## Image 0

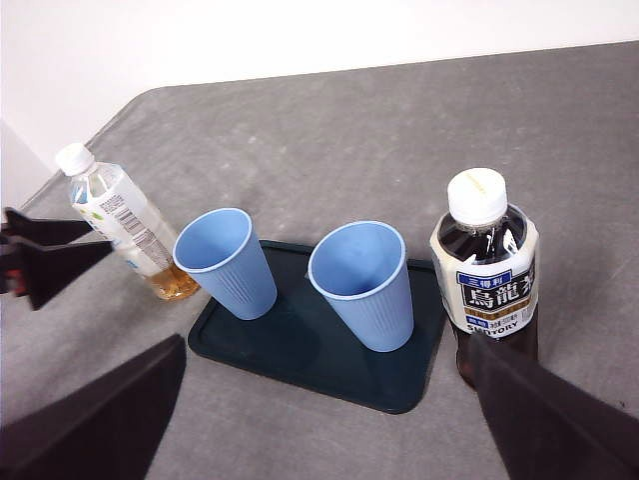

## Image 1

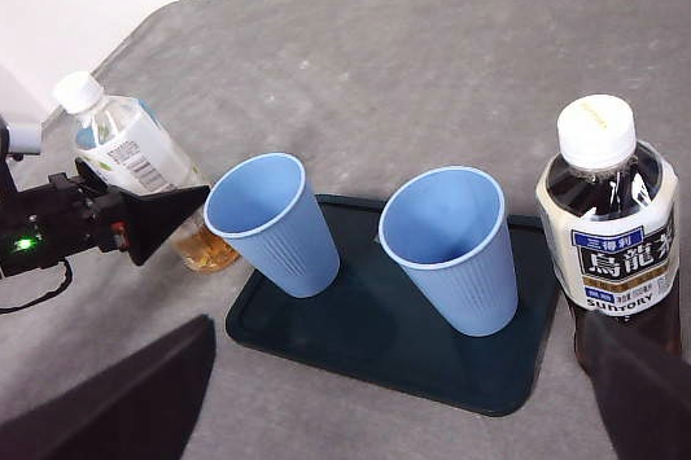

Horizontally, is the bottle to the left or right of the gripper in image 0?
Left
